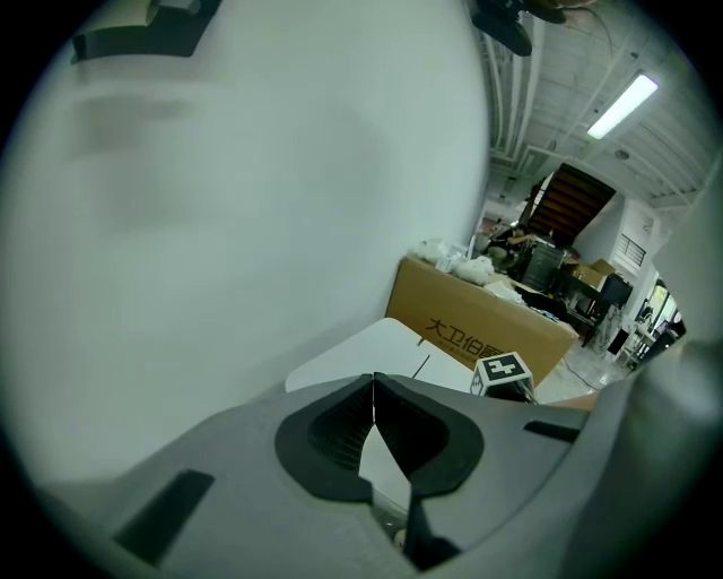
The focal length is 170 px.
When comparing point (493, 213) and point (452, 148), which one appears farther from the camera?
point (493, 213)

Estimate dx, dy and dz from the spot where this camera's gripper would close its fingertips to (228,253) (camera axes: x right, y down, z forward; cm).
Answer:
(-22.6, -11.1, 11.8)

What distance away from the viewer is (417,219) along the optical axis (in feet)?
2.457

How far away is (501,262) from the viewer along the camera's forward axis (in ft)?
9.661

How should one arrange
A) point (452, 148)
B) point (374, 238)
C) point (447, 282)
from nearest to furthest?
1. point (374, 238)
2. point (447, 282)
3. point (452, 148)

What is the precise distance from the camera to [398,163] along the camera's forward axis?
458 mm

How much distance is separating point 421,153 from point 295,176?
549mm

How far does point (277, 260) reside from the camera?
0.307m

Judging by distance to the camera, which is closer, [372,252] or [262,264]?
[262,264]

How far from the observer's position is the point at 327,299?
0.476 meters

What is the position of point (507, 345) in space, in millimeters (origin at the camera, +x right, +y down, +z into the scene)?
(560, 218, 543)

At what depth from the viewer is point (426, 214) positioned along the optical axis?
31.75 inches

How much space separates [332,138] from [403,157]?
30.6 centimetres

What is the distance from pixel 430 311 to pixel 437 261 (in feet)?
0.710

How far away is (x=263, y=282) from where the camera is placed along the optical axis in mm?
302

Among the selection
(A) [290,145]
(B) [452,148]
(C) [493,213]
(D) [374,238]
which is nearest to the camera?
(A) [290,145]

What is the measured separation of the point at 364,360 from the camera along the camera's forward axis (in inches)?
15.72

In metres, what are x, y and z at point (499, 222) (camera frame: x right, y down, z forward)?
(3.449, -1.746, 3.565)

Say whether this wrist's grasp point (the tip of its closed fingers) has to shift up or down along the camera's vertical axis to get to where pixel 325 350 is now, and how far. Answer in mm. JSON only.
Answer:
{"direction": "down", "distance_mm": 160}

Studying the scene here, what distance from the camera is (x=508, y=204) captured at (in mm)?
3311

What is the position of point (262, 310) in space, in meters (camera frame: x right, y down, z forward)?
(-0.213, 0.042, 0.323)

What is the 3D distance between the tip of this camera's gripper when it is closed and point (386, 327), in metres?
0.424

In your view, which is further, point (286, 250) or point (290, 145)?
point (286, 250)

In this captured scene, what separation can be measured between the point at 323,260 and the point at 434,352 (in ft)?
1.336

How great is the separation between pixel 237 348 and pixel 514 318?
33.27 inches

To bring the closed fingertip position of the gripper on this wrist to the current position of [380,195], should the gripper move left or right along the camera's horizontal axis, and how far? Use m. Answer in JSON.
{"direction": "right", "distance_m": 0.035}

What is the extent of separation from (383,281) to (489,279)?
0.460 m
